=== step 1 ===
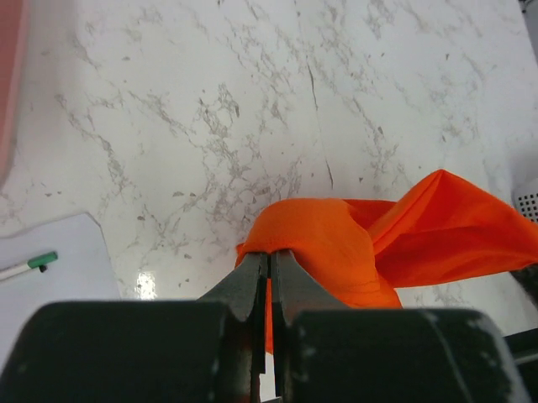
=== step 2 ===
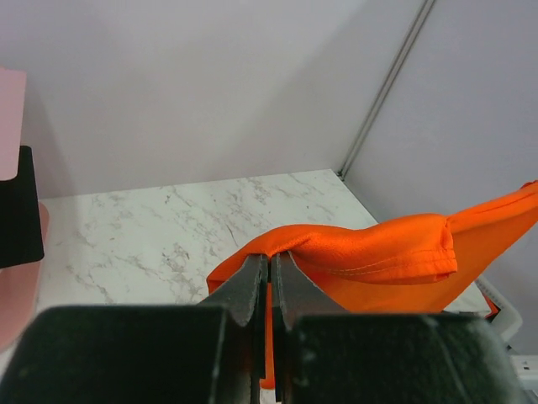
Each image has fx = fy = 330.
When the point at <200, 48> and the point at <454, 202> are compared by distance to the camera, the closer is the point at <200, 48>.
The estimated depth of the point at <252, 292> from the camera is 0.085 m.
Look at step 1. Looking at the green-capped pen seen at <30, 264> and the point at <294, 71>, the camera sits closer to the green-capped pen seen at <30, 264>.
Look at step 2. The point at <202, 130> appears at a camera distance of 0.909 m.
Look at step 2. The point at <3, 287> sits 0.625 m from the camera.
